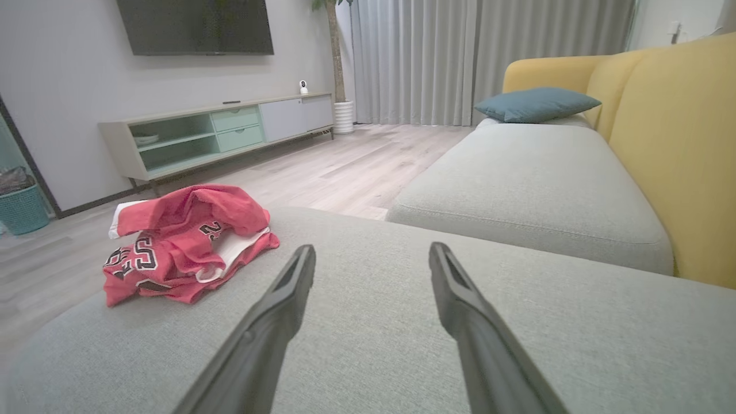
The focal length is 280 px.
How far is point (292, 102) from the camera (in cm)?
265.8
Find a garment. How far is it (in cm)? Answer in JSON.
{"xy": [203, 225], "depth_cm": 39.6}
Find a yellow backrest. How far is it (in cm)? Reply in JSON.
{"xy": [673, 135], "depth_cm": 60.5}
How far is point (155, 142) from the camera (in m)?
1.86
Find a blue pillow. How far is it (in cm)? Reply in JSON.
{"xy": [543, 104], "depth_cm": 141.5}
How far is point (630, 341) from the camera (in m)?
0.24
